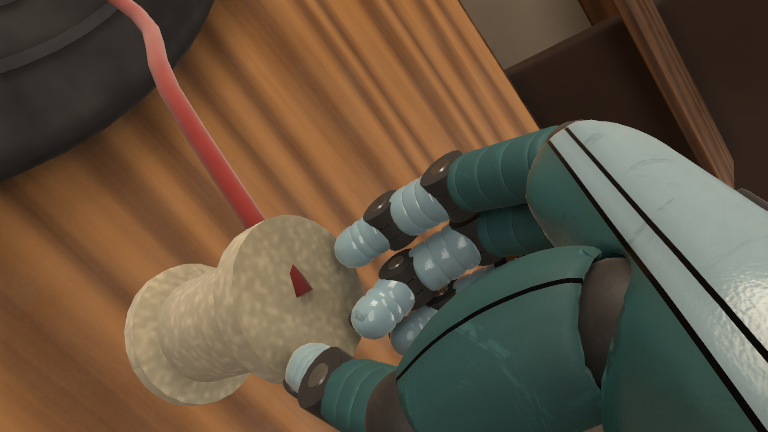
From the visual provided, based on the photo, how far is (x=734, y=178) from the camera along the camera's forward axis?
151.5 cm

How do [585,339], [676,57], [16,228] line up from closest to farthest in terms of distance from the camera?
[585,339]
[16,228]
[676,57]

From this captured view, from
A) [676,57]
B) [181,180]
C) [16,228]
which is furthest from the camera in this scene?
[676,57]

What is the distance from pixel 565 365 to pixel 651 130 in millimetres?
1594

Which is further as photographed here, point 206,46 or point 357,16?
point 357,16

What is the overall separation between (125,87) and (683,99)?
120.6 cm

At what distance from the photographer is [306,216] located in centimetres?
44.3

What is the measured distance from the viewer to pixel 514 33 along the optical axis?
5.768ft

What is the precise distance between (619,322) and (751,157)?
164.1cm

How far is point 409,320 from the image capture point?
0.552ft

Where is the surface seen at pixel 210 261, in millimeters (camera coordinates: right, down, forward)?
(-107, 28, 375)

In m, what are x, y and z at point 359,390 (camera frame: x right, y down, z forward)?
(-0.004, 0.031, 0.109)

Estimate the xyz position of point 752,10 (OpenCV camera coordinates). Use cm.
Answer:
(76.5, -42.7, 126.3)

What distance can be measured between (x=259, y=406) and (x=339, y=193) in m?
0.174

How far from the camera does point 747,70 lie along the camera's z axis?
1.341m

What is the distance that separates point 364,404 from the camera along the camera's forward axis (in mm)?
106

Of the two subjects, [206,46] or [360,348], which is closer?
[206,46]

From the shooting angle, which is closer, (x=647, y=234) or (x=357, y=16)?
(x=647, y=234)

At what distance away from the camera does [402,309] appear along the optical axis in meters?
0.161

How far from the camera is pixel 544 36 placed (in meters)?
1.730

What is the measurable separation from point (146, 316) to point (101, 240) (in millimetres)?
174

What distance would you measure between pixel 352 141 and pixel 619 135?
1.334 ft

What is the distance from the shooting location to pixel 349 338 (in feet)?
0.543
